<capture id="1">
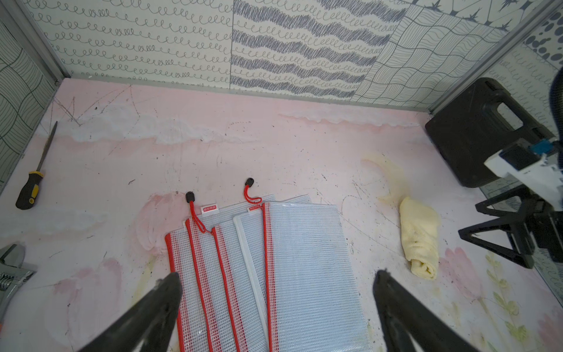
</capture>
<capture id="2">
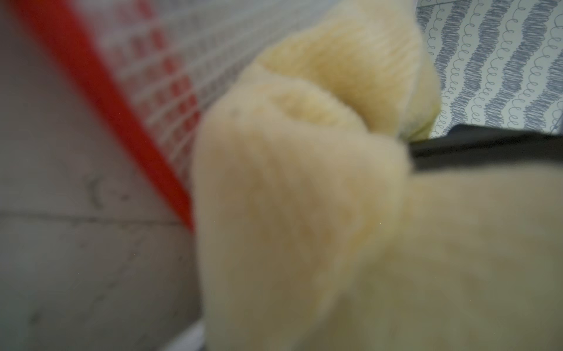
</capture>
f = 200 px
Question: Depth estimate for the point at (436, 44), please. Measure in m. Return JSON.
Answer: {"value_m": 0.483}

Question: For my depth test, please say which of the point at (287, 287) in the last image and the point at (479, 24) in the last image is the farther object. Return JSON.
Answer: {"value": "point at (479, 24) in the last image"}

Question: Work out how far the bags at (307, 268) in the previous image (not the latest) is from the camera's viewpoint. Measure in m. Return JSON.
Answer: {"value_m": 0.365}

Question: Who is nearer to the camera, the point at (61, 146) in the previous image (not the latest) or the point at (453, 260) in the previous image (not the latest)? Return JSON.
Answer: {"value": "point at (61, 146) in the previous image (not the latest)"}

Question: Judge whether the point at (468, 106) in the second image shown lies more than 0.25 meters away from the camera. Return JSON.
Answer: {"value": true}

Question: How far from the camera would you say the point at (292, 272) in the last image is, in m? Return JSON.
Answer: {"value_m": 0.064}

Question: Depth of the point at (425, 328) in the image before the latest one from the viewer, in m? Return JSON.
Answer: {"value_m": 0.064}

